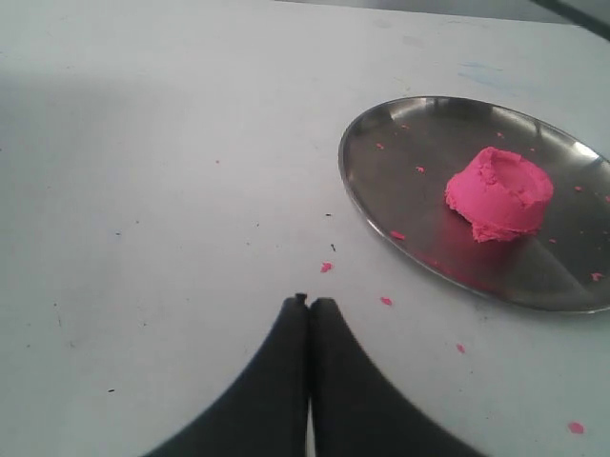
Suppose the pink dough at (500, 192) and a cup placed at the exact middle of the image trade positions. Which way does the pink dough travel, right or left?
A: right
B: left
B
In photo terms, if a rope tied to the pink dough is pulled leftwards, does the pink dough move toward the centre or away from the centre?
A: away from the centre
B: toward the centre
B
